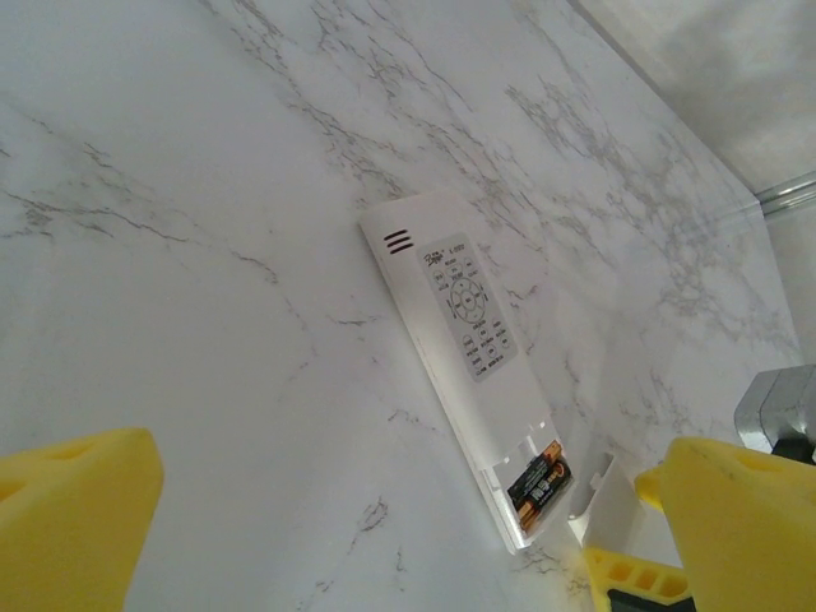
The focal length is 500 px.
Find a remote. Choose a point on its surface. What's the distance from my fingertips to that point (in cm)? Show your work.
Where the fingertips would meet: pixel (411, 459), depth ≈ 9.5 cm
Remote: pixel (459, 384), depth ≈ 20.1 cm
Ahead = object depth - fingertip depth = 20.1 - 9.5 = 10.6 cm
Right of the fingertips ≈ 2.0 cm
Down from the fingertips ≈ 0.3 cm
Straight-line distance = sqrt(ahead^2 + right^2 + down^2) = sqrt(10.6^2 + 2.0^2 + 0.3^2) = 10.8 cm
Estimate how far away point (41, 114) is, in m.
0.146
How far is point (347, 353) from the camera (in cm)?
19.1
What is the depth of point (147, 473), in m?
0.091
